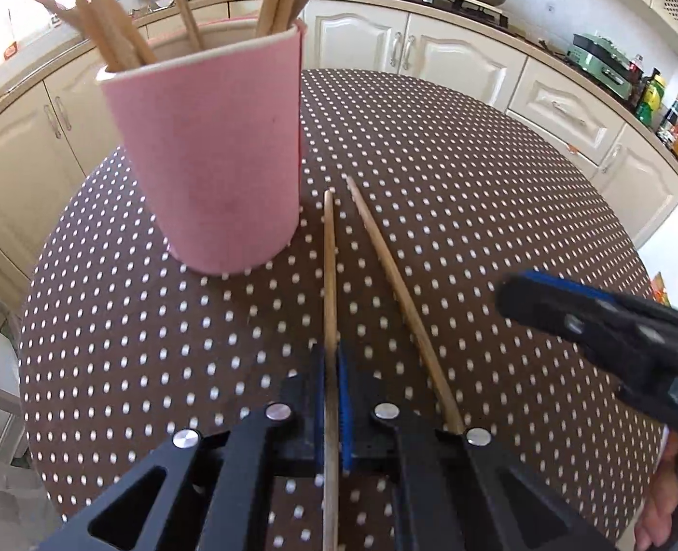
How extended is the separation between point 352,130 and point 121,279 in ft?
0.650

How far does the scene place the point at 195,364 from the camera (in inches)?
4.57

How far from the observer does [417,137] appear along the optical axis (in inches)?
8.83

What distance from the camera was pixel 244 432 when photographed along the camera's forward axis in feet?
0.221

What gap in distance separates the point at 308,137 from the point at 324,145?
0.016 meters

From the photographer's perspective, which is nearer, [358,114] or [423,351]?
[423,351]

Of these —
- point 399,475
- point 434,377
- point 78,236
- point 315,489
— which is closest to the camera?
point 399,475

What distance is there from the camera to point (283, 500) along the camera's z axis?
0.088m

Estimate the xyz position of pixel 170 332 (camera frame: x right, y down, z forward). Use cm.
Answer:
(-7.9, 2.7, 12.2)

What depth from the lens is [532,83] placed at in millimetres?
645

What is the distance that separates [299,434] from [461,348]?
92 mm

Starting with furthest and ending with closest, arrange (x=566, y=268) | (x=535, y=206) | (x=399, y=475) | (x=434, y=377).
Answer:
1. (x=535, y=206)
2. (x=566, y=268)
3. (x=434, y=377)
4. (x=399, y=475)

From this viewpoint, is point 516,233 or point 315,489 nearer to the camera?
point 315,489

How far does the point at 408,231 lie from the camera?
167mm

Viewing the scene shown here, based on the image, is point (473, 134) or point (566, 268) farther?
point (473, 134)

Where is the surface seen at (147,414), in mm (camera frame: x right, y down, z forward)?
(-84, 61, 99)

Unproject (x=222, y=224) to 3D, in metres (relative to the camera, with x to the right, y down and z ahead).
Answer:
(-0.050, -0.022, 0.118)

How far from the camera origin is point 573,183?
0.238 m

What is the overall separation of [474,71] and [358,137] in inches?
34.29

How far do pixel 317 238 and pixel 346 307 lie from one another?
0.043m

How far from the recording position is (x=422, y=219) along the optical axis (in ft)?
0.572

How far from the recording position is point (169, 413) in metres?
0.102
